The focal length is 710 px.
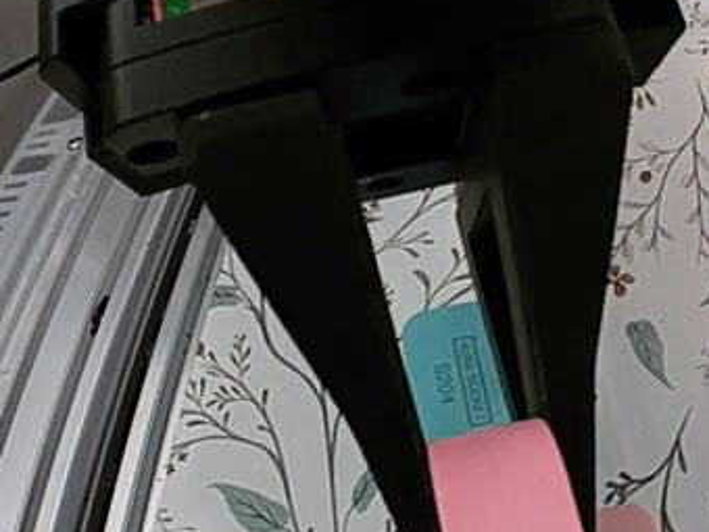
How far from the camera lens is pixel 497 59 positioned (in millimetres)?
87

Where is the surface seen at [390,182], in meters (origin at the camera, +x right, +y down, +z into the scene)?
(0.007, -0.017, 0.142)

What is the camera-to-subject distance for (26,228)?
35.9 centimetres

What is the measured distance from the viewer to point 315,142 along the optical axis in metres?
0.088

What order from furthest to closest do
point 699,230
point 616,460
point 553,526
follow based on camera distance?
1. point 699,230
2. point 616,460
3. point 553,526

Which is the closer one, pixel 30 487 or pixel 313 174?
pixel 313 174

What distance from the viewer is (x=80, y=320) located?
1.020 feet

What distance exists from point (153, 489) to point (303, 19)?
0.212m

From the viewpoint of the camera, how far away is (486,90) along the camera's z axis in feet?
0.306

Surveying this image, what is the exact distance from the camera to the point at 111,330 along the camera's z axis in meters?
0.304

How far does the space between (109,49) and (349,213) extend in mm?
40

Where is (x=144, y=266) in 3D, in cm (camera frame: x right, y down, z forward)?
(-9.9, -0.1, 32.6)

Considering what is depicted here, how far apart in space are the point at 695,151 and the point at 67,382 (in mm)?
305

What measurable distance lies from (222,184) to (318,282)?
1.8 centimetres

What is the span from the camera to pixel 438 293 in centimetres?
28.3

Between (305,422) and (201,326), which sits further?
(201,326)

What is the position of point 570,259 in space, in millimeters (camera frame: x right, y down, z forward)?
(29, -1, 94)

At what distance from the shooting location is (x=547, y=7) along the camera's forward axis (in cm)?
8.7

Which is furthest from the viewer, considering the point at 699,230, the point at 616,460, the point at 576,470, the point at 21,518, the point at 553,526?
the point at 699,230

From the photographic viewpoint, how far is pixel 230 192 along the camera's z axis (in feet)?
0.294

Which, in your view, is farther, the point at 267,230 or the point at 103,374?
the point at 103,374

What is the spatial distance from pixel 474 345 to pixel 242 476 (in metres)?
0.097
